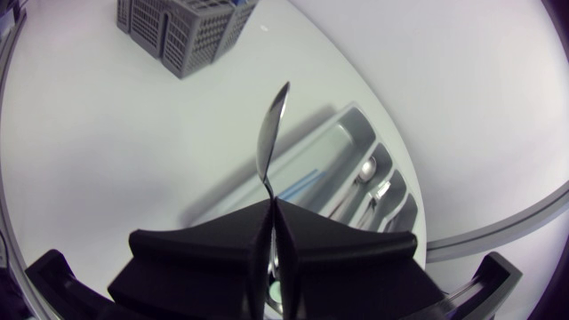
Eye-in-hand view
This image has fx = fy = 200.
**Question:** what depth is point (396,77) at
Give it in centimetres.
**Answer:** 51.9cm

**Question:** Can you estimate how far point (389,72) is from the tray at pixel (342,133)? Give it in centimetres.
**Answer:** 33.1cm

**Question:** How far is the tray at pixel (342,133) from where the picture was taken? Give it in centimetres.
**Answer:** 39.6cm

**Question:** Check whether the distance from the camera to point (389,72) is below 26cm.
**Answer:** no

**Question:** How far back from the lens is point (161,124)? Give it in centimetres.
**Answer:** 22.9cm

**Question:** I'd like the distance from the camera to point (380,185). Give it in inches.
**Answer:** 12.9in

